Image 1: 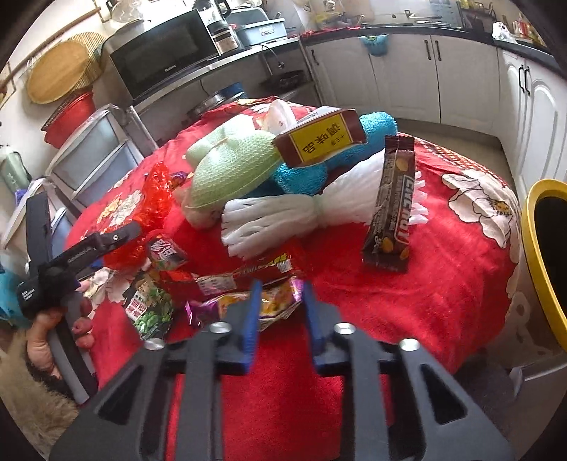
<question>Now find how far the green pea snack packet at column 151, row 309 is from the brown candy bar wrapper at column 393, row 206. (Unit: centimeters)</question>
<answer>20.0 cm.</answer>
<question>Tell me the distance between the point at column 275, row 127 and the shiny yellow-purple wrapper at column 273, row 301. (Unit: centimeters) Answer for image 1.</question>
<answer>17.5 cm.</answer>
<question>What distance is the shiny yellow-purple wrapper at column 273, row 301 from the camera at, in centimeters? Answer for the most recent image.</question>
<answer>12.1 cm.</answer>
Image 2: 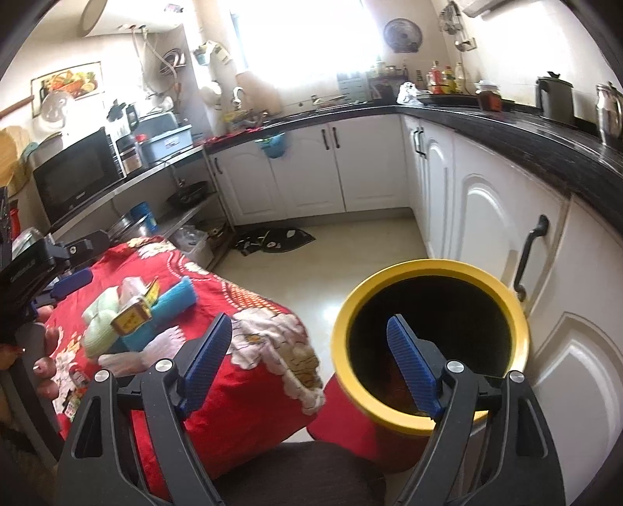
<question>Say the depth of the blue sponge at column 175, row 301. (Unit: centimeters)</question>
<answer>29.4 cm.</answer>
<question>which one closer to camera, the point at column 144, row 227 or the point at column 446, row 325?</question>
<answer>The point at column 446, row 325.</answer>
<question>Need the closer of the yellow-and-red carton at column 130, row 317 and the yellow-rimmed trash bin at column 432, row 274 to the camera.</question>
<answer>The yellow-and-red carton.</answer>
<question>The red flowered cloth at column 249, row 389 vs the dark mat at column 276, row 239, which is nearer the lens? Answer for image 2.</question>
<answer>The red flowered cloth.</answer>
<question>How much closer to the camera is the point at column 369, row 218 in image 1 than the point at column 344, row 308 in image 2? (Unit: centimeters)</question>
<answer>19.9 cm.</answer>
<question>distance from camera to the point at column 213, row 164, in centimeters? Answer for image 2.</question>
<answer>149.6 cm.</answer>
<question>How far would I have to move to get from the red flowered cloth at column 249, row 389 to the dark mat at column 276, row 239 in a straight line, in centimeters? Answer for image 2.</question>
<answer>142.7 cm.</answer>
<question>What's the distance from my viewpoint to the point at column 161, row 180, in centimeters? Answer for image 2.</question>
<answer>147.5 cm.</answer>
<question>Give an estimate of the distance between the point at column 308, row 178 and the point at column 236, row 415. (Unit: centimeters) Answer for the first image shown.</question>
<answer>17.7 cm.</answer>
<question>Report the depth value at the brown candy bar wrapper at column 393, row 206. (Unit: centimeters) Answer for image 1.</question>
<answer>11.3 cm.</answer>
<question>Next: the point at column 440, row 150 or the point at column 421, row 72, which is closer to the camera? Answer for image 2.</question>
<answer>The point at column 440, row 150.</answer>
